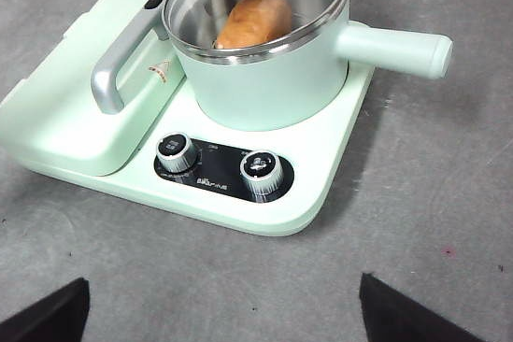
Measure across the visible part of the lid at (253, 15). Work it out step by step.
Actual size ≈ 15.0 cm
Edge pixels: (163, 15), (337, 15)
Size in pixels = 337 - 163 = 174 px
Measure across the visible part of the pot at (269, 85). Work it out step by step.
Actual size ≈ 28.5 cm
Edge pixels: (109, 48), (451, 48)
Size in pixels = 451 - 109 = 342 px
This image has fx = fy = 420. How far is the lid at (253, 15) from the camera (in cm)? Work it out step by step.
Distance = focal length * actual size / size in pixels = 420 * 15.0 / 174 = 36.2 cm
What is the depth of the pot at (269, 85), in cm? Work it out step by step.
Distance = focal length * actual size / size in pixels = 420 * 28.5 / 342 = 35.0 cm
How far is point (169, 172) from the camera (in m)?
0.39
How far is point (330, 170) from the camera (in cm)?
34.8
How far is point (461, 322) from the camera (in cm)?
31.0
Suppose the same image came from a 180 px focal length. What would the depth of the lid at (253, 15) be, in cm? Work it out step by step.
Distance = focal length * actual size / size in pixels = 180 * 15.0 / 174 = 15.5 cm
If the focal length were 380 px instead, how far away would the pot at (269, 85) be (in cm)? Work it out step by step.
Distance = focal length * actual size / size in pixels = 380 * 28.5 / 342 = 31.7 cm
